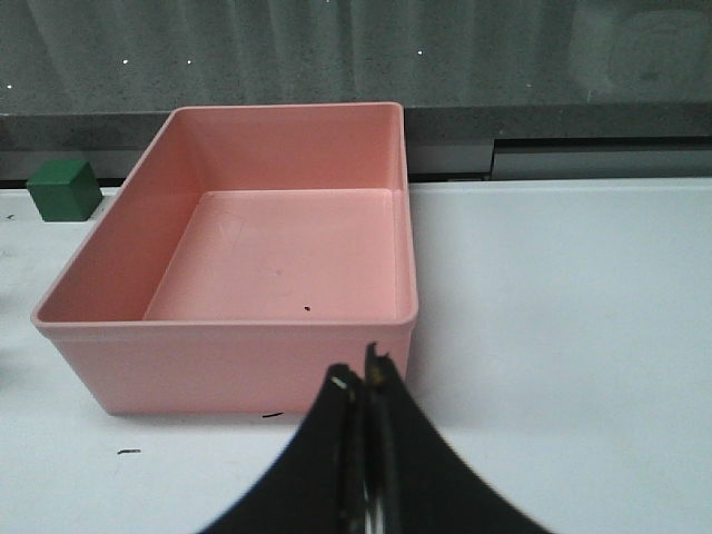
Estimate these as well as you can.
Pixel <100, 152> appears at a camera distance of 24.8 inches.
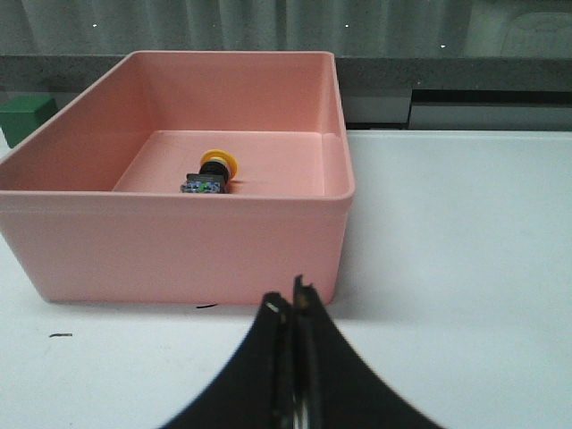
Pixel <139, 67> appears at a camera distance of 21.0 inches.
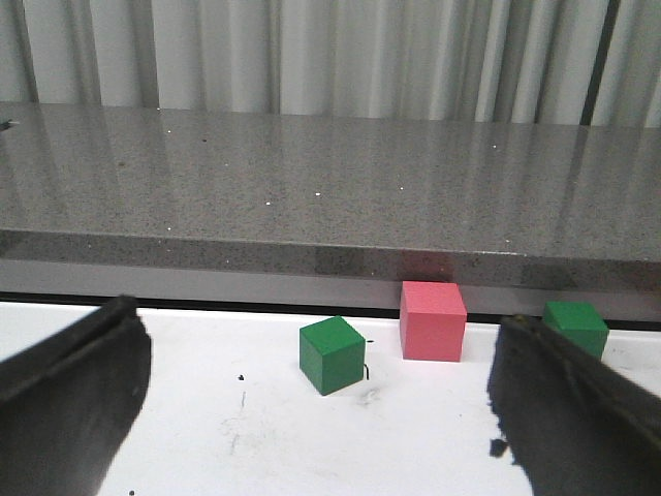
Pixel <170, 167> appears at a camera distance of 30.5 inches.
